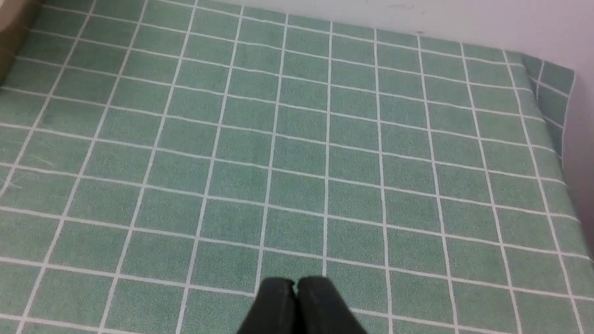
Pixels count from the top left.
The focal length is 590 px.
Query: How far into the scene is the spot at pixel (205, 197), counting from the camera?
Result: About 46.0 centimeters from the camera.
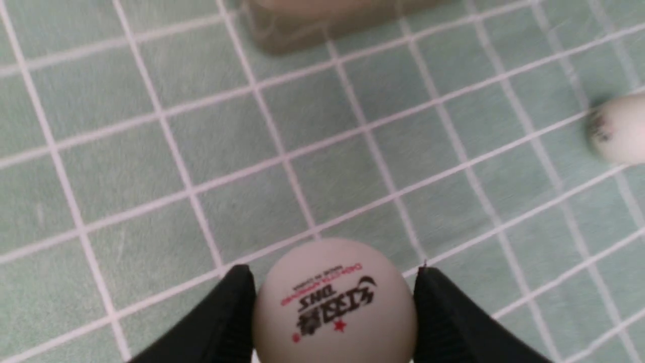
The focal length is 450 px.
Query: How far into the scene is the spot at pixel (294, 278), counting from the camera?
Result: About 10.1 centimeters from the camera.
